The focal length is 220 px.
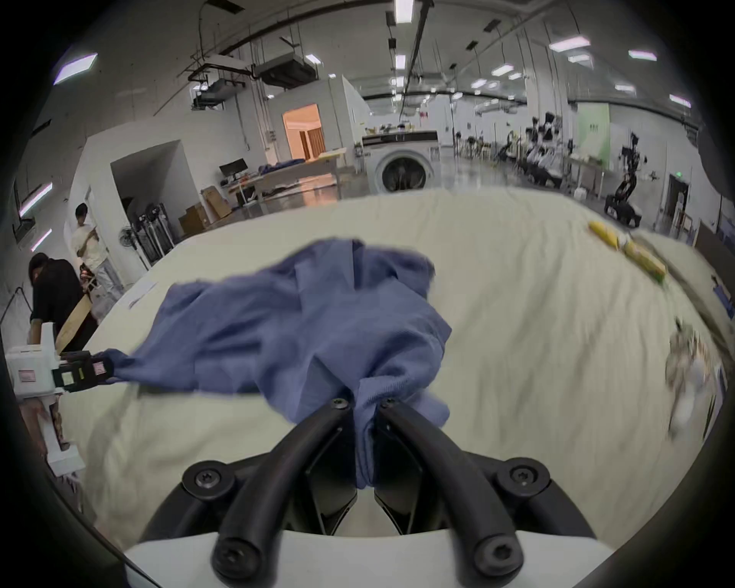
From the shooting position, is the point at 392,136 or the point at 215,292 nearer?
the point at 215,292

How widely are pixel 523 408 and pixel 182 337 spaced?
0.410 meters

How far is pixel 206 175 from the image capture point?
12.570 feet

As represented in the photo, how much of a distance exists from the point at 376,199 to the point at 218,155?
6095mm

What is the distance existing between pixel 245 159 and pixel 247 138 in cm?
63.5

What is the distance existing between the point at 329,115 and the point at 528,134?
5325mm

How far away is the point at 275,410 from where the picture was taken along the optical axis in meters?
0.169

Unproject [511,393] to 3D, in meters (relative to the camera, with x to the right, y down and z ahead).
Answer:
(0.137, 0.094, 0.164)

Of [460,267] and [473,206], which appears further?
[473,206]

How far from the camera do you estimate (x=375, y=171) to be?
1.539m

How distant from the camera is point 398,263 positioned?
216mm

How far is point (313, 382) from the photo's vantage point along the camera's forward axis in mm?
126

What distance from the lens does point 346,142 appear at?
206.72 inches

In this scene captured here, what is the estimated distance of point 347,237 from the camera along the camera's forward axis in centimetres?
48.1

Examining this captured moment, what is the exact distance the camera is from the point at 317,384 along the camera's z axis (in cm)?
12.6

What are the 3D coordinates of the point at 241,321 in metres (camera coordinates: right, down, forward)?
(-0.175, 0.037, 0.267)

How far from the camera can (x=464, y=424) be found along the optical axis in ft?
0.510

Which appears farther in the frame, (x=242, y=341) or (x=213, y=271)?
(x=213, y=271)

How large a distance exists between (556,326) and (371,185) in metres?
1.705

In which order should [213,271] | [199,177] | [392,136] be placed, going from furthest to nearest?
1. [199,177]
2. [392,136]
3. [213,271]

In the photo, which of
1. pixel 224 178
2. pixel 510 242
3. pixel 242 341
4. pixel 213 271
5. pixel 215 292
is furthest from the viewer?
pixel 224 178

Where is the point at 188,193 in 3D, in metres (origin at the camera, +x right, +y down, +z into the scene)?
(-4.286, -2.408, 3.671)

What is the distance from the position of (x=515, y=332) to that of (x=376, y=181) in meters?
1.674
